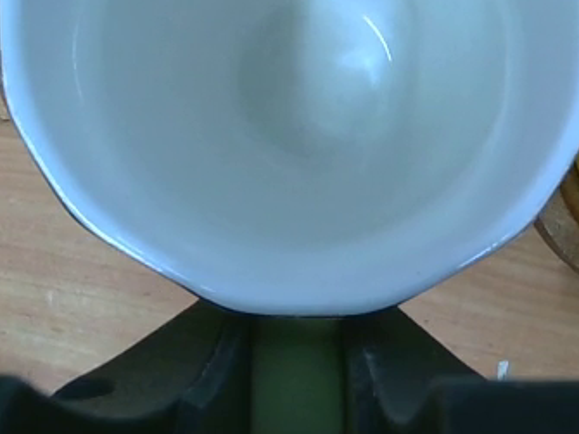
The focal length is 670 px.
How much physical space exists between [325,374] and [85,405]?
0.134 feet

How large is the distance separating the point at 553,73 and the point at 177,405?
65 mm

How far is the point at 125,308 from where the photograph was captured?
0.22 metres

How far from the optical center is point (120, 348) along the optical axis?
0.728 ft

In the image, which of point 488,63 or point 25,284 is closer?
point 488,63

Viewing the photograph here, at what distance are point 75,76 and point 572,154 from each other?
70mm

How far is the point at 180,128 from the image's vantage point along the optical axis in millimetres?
110

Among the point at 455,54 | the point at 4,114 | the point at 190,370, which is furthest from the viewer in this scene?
the point at 4,114

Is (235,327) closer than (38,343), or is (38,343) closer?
(235,327)

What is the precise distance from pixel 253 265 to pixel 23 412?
0.193 feet

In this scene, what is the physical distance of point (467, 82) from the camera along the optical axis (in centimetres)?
10.3

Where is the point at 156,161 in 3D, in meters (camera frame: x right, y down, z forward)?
(-0.020, -0.008, 0.103)

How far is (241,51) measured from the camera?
12.0 cm

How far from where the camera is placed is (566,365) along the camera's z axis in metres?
0.22

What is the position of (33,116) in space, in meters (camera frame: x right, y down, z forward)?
(-0.034, -0.013, 0.091)

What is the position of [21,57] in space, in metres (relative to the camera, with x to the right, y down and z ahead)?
(-0.035, -0.021, 0.090)

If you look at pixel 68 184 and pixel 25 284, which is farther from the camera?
pixel 25 284

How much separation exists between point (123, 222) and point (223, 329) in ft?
0.07

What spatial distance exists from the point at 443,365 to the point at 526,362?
0.15 meters

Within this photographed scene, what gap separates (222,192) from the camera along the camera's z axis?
0.11 m

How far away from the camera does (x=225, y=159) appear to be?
112 millimetres

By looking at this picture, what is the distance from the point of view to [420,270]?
90 mm

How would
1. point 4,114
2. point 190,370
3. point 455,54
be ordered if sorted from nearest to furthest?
point 190,370 < point 455,54 < point 4,114
